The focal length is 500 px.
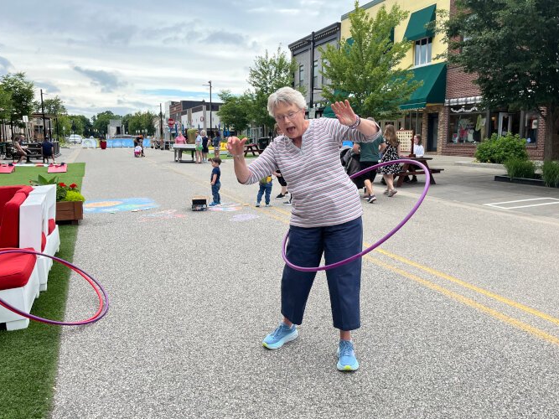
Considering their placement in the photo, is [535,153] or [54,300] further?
[535,153]

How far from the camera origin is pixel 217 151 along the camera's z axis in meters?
10.6

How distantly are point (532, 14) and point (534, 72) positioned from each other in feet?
7.21

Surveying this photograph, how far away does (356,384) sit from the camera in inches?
131

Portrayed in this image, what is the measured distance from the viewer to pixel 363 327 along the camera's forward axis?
169 inches

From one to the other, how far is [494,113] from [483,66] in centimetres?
1465

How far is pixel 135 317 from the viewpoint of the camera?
15.0 feet

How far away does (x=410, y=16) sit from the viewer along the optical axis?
3296 centimetres

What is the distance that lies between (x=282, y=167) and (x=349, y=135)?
52cm

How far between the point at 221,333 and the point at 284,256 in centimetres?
89

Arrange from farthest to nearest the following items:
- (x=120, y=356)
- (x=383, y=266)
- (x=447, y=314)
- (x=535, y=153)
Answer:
(x=535, y=153) > (x=383, y=266) > (x=447, y=314) > (x=120, y=356)

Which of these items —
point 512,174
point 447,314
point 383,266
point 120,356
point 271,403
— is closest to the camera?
point 271,403

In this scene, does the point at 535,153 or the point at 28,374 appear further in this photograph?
the point at 535,153

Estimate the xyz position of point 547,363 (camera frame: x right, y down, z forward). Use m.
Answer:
(1.93, 1.10, 3.58)

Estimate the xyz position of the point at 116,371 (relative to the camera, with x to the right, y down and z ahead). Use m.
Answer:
(-1.15, 1.14, 3.51)

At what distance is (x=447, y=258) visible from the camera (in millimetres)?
6682

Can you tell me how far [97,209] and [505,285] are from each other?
345 inches

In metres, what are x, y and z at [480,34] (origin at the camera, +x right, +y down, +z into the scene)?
(6.14, -5.34, 15.22)

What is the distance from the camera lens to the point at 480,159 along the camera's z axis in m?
24.9

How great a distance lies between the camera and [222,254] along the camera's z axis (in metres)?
7.06

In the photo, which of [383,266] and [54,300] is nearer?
[54,300]

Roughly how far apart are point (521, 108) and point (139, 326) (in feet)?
51.4

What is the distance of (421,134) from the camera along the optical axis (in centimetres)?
3415
